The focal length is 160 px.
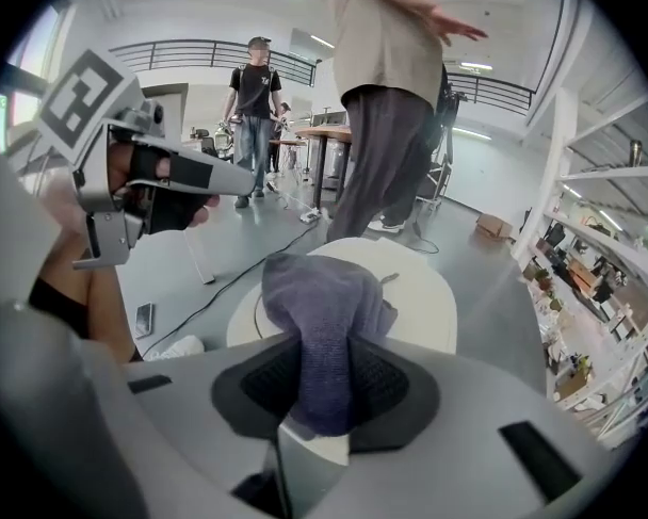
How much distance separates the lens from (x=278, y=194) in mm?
1994

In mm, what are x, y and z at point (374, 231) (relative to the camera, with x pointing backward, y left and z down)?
(-1334, -437, -238)

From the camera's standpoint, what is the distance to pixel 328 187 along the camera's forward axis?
2486 mm

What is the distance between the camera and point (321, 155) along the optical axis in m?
1.335

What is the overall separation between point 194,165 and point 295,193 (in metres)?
2.224

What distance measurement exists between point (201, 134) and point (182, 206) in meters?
4.132

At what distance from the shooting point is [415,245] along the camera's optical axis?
121.7cm

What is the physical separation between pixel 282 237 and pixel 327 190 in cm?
176.2

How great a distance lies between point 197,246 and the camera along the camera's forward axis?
55.0 cm

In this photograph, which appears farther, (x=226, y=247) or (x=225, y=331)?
(x=226, y=247)

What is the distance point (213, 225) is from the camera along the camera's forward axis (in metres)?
1.114

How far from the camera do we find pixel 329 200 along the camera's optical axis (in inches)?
75.54

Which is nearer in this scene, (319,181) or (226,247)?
(226,247)

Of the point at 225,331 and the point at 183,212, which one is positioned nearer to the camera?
the point at 183,212

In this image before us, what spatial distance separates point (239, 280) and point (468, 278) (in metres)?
1.443

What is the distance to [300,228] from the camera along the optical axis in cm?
121.4

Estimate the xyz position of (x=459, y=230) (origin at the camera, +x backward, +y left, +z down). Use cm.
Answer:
(-175.5, -183.0, -37.1)

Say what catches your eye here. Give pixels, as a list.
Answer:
- phone (142,317)
